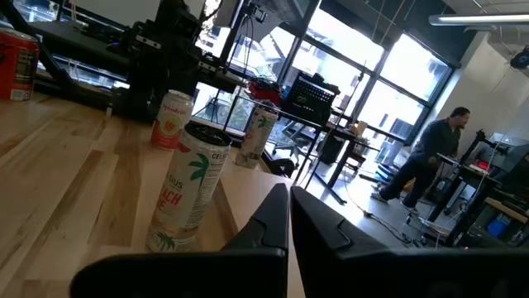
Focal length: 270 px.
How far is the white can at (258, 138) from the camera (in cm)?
66.9
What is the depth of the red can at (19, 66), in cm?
48.4
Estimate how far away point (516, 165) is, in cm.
266.4
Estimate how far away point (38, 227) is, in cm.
28.3
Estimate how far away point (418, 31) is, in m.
4.184
